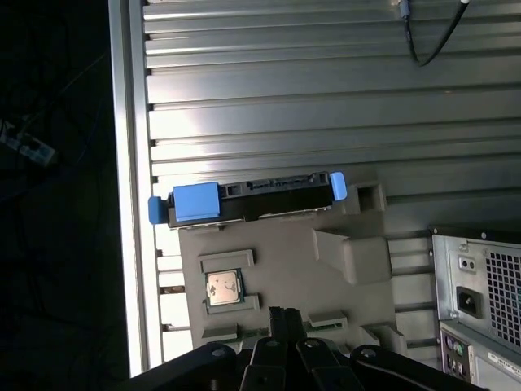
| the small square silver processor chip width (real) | 3 cm |
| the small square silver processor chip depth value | 33 cm |
